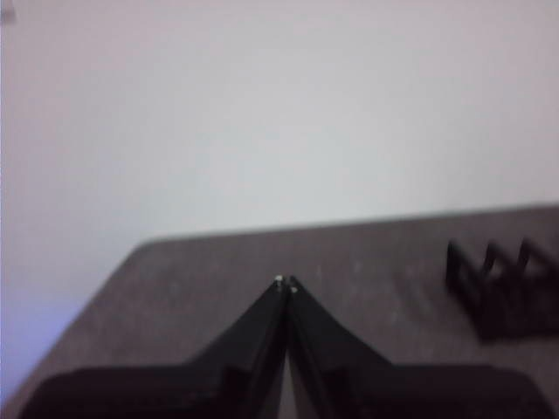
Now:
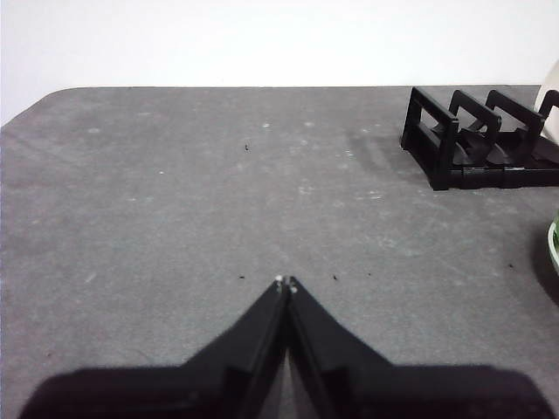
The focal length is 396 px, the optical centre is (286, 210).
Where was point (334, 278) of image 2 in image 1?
out of view
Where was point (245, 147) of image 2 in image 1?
hidden
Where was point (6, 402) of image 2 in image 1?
out of view
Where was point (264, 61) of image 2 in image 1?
[313, 205]
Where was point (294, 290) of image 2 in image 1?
on the gripper
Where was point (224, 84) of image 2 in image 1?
[279, 226]
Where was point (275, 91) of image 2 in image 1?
[325, 230]
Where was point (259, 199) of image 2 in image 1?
hidden
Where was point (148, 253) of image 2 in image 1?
out of view
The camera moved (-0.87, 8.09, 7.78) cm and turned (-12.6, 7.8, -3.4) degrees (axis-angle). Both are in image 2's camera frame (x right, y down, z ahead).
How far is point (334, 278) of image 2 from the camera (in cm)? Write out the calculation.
Same point in image 1: out of view, so can't triangulate
Estimated depth ≈ 30.7 cm
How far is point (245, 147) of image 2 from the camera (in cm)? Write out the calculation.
Same point in image 1: hidden, so can't triangulate
Estimated depth ≈ 50.7 cm
